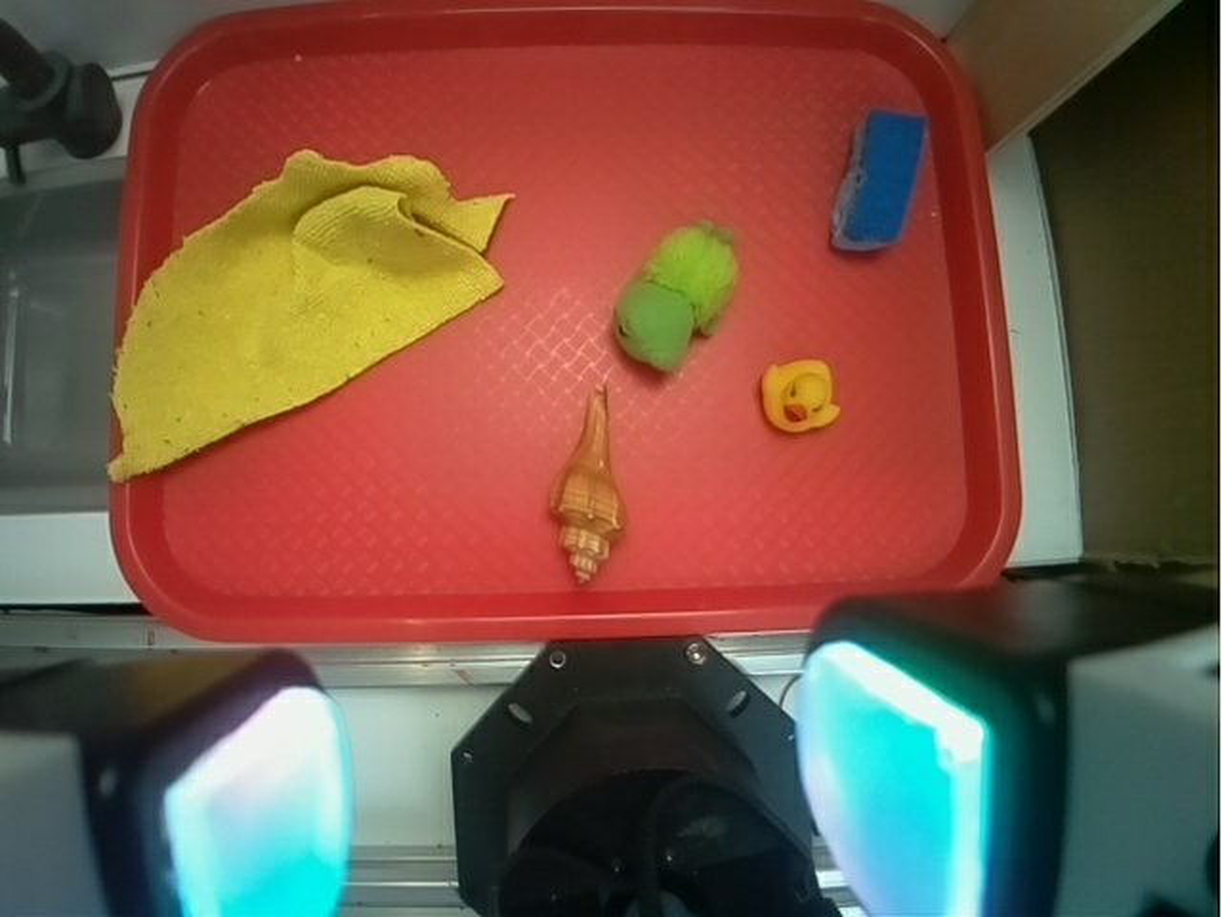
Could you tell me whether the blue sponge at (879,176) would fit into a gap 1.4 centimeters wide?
No
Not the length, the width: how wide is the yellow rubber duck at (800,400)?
Maybe 3.1 centimeters.
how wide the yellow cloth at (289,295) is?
Just about 8.9 centimeters.
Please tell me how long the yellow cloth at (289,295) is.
I'd say 17.8 centimeters.
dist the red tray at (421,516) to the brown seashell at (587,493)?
It comes to 7.8 centimeters.
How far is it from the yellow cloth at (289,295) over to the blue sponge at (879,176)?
Around 27.2 centimeters, point to point.
